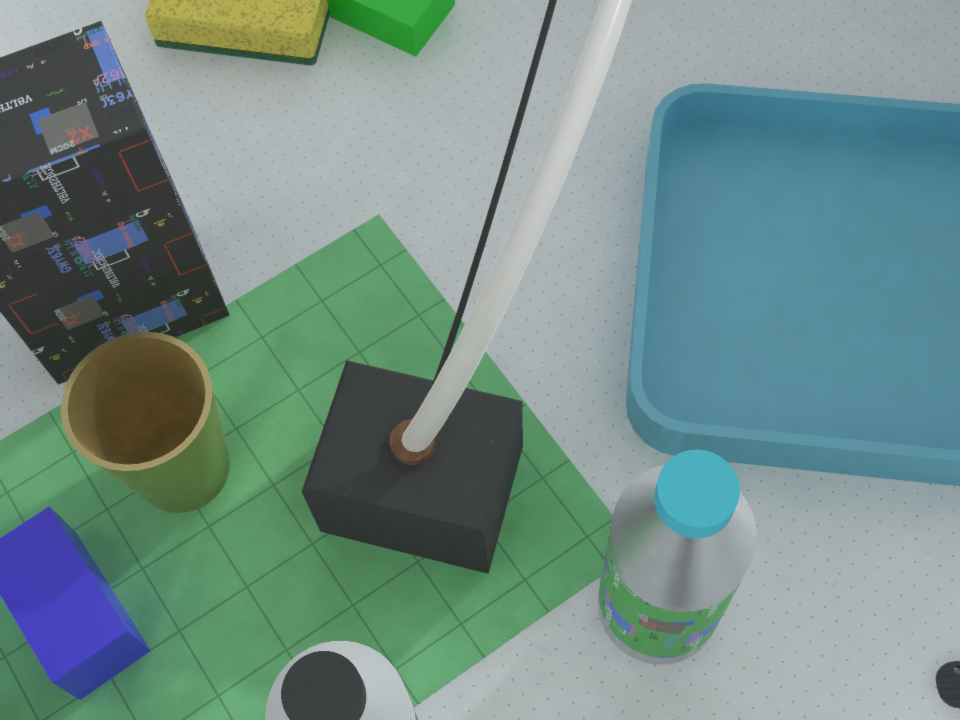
1. Tell me the distance between the camera and the bottle @ x=675, y=557. Answer in inches.
approximately 19.5 in
2. distance from camera to the block @ x=65, y=605 in inches?
approximately 23.4 in
3. Would the point at x=615, y=326 be farther from the viewpoint than the point at x=632, y=594? (yes/no)
yes
4. dist the box @ x=89, y=209 to the cup @ x=149, y=419 in inches?
approximately 4.9 in
5. Is the point at x=897, y=226 more than 20 in from where the picture was taken? (yes/no)
yes
6. How far from the camera would you say the cup @ x=149, y=419 is in inches?
approximately 25.7 in
